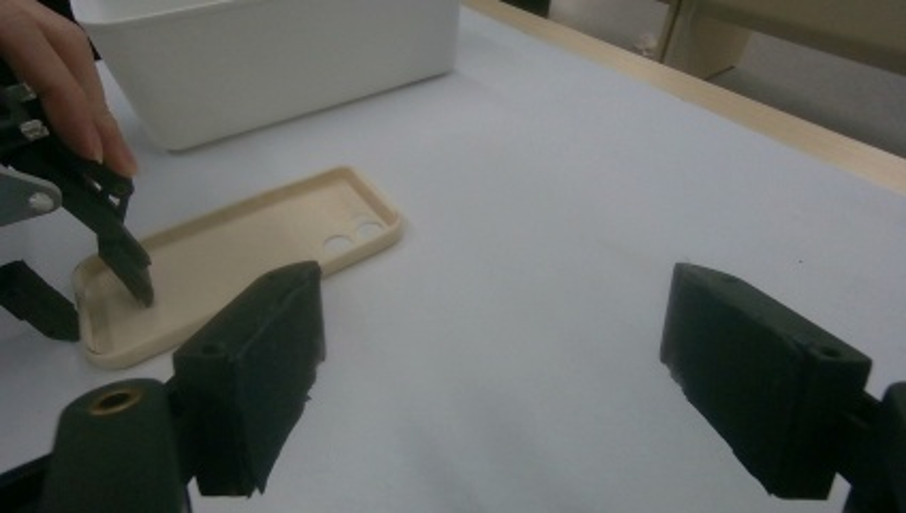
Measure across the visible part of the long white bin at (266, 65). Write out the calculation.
Actual size ~ 24.5 cm
Opposite edges: (114, 75), (439, 75)
Apparent size = 439 - 114 = 325 px
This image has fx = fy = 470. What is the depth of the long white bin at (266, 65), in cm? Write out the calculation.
Distance from the camera = focal length * actual size / apparent size = 470 * 24.5 / 325 = 35.4 cm
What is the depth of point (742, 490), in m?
0.180
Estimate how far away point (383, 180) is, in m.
0.318
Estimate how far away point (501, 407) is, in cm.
20.5
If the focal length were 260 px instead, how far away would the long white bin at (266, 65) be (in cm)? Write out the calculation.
Distance from the camera = focal length * actual size / apparent size = 260 * 24.5 / 325 = 19.6 cm
